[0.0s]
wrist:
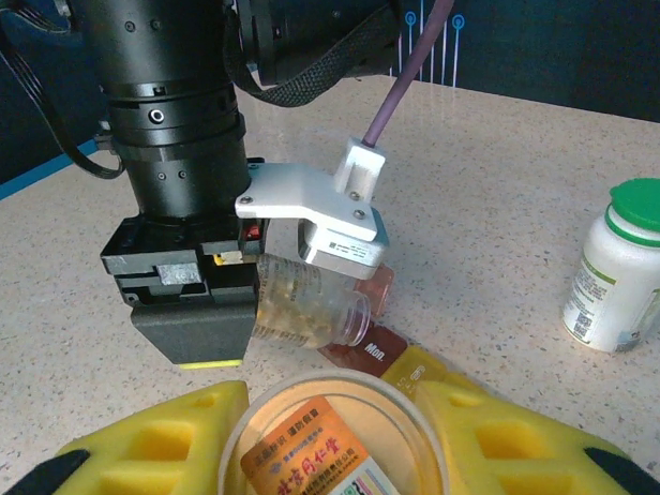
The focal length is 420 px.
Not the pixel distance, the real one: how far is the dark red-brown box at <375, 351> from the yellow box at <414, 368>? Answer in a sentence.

The dark red-brown box at <375, 351> and the yellow box at <414, 368> are 2.7 centimetres apart.

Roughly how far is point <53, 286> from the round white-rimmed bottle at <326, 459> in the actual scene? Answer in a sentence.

The 3D distance between point <53, 286> and the round white-rimmed bottle at <326, 459> comes to 43.4 centimetres.

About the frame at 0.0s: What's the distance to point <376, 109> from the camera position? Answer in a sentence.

Point <376, 109> appears at a camera distance of 57.9 centimetres.

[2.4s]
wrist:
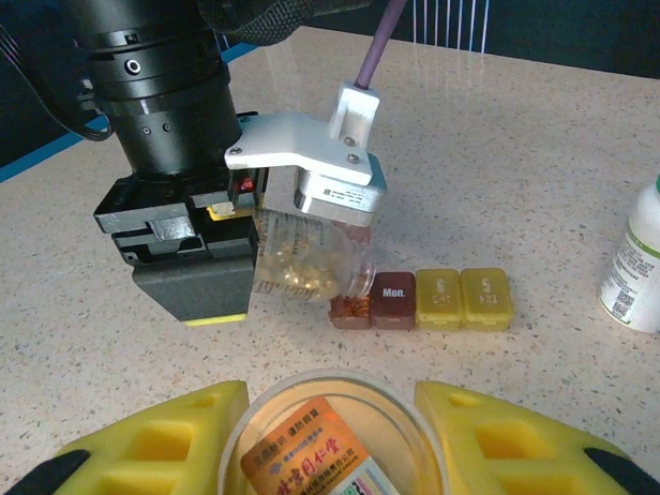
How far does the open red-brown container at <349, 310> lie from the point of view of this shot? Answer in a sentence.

The open red-brown container at <349, 310> lies at roughly 27.9 centimetres from the camera.

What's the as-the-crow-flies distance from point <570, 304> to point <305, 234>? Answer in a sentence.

Point <570, 304> and point <305, 234> sit about 18.4 centimetres from each other.

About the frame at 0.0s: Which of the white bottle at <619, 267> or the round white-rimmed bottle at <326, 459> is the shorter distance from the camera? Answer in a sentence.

Between the white bottle at <619, 267> and the round white-rimmed bottle at <326, 459>, the one closer to the camera is the round white-rimmed bottle.

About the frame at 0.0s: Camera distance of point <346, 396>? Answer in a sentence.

Point <346, 396> sits 7.6 centimetres from the camera.

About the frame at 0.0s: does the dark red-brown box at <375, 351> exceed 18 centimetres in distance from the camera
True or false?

true

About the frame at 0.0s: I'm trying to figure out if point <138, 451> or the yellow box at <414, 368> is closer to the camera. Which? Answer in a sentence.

Weighing point <138, 451> against the yellow box at <414, 368> for camera distance, the nearer is point <138, 451>.

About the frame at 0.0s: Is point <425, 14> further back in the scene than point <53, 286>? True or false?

true

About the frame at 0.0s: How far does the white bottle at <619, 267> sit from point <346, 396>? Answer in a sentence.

Measured in 3D, the distance from point <346, 396> to the white bottle at <619, 267> is 21.8 centimetres.

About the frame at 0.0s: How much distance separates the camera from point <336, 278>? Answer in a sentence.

Point <336, 278> appears at a camera distance of 25.1 centimetres.

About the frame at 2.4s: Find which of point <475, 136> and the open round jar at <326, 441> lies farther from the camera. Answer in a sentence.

Of point <475, 136> and the open round jar at <326, 441>, the more distant from the viewpoint is point <475, 136>.

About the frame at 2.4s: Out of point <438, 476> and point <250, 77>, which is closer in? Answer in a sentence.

Between point <438, 476> and point <250, 77>, the one closer to the camera is point <438, 476>.

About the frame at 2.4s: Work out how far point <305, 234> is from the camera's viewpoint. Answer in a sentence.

Point <305, 234> appears at a camera distance of 23.6 centimetres.

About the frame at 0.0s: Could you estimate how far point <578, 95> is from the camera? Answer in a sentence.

The camera is separated from point <578, 95> by 49.6 centimetres.

